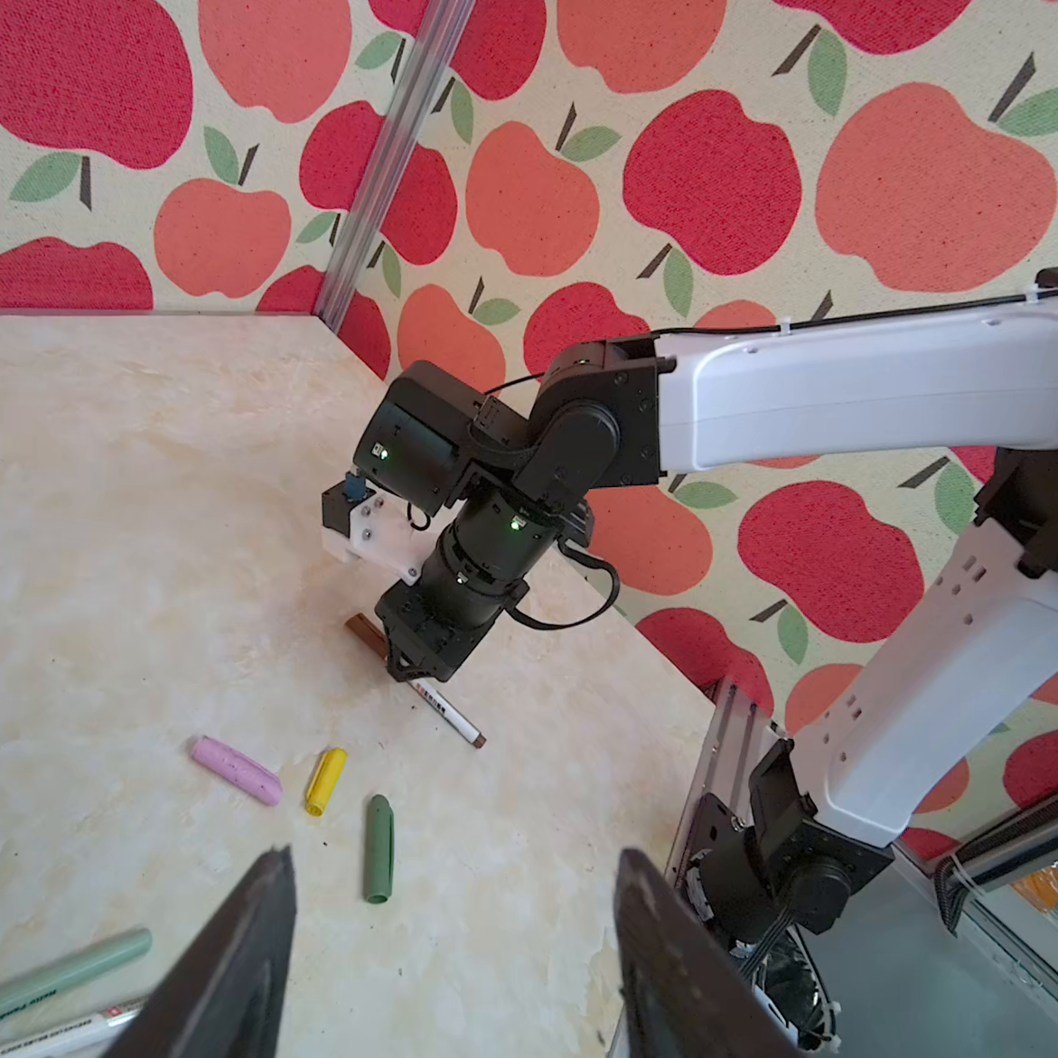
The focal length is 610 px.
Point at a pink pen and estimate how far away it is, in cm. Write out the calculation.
Pixel: (216, 754)
Opposite edges: (195, 742), (281, 796)
Size in the image = √((281 − 195)² + (796 − 742)²) = 102 px
Physical size ≈ 5.8 cm
Distance = focal length × physical size ÷ size in the image = 610 × 5.8 ÷ 102 = 34.7 cm
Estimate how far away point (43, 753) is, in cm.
32.4
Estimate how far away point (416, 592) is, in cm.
40.9
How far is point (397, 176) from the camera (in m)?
0.812
